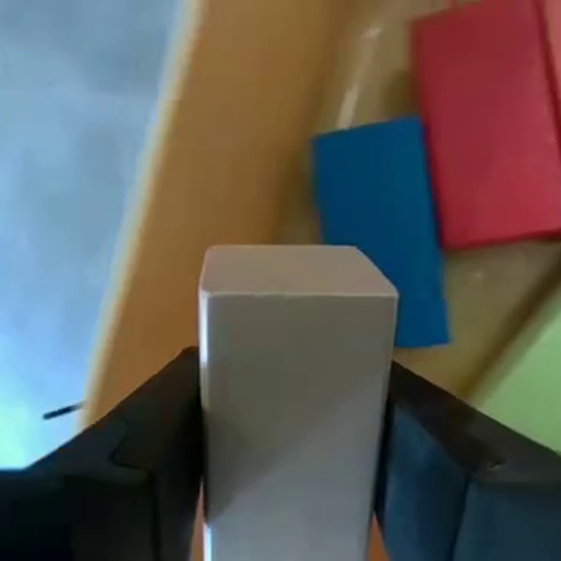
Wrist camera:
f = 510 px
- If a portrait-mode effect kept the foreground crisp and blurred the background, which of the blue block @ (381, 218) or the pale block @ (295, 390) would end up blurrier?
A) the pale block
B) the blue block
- B
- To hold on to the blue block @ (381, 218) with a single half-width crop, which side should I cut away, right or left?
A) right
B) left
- B
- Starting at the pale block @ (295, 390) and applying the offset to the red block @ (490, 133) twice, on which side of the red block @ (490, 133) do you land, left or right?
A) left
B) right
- B
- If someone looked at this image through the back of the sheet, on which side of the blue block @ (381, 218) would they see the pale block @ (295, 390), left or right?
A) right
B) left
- A
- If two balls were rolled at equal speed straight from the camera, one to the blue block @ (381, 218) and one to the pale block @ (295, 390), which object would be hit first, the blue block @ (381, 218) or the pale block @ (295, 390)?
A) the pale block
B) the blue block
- A
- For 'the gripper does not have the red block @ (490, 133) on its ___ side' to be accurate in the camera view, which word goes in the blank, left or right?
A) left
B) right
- A
